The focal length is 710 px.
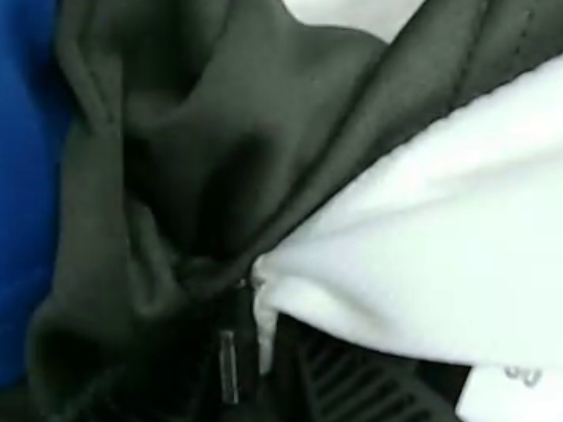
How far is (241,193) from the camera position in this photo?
0.385 ft

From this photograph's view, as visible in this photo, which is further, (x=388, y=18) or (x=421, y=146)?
(x=388, y=18)

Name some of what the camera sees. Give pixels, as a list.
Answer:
- white printed shirt [557,198]

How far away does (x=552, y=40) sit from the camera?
111 millimetres

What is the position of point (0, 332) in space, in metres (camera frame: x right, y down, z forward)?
(-0.047, 0.021, 0.122)

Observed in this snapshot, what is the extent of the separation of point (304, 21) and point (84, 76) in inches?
1.86

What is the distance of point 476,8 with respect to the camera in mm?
114

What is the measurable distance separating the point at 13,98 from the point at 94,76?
13 millimetres

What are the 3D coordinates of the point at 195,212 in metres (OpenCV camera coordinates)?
(-0.014, 0.000, 0.120)

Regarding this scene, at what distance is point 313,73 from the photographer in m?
0.119

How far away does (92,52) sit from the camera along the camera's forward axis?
0.368ft

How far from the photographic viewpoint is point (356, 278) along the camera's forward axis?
0.106 meters

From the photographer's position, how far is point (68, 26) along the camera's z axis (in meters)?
0.110

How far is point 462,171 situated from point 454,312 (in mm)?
21

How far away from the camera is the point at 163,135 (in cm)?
11.5

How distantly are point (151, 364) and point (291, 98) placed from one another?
47 millimetres
